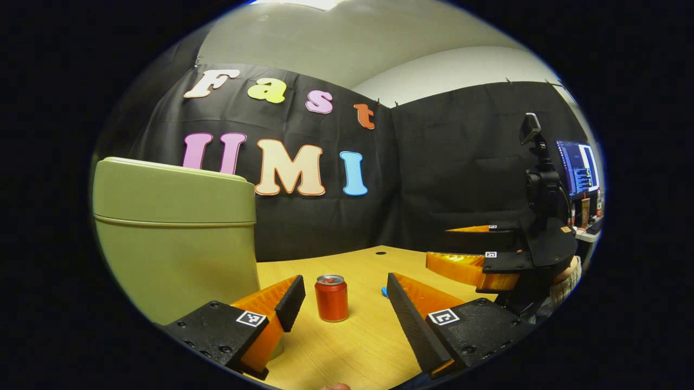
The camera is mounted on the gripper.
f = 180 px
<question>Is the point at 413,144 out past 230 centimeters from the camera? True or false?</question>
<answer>false</answer>
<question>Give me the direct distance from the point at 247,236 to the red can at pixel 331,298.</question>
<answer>roughly 18.1 centimeters</answer>
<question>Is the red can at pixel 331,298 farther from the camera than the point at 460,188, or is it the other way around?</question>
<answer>the point at 460,188</answer>
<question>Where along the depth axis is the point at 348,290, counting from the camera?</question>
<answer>roughly 39.1 centimeters</answer>
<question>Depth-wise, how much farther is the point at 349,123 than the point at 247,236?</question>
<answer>roughly 83.8 centimeters</answer>
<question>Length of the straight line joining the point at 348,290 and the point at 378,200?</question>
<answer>roughly 68.4 centimeters</answer>
